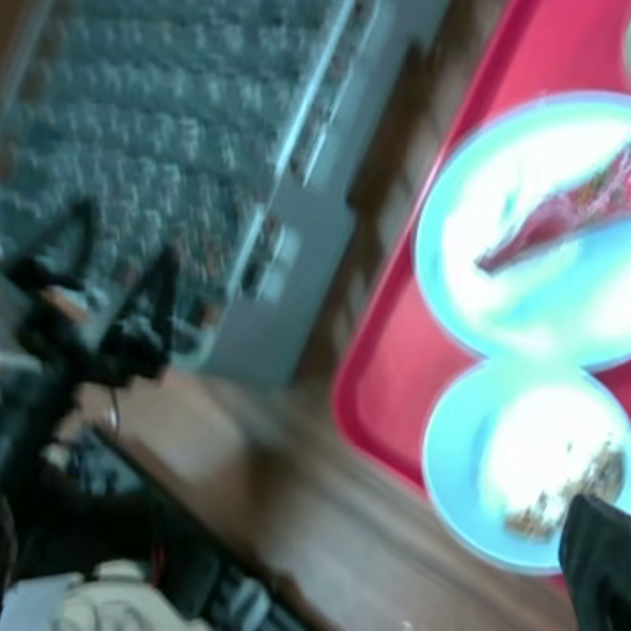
How far is the large white plate at 580,307 in front of your fingers, counting only the direction they point in mm? Leave out the unit.
267

Where's the large white plate at 580,307 relative to the claw, left or right?
right

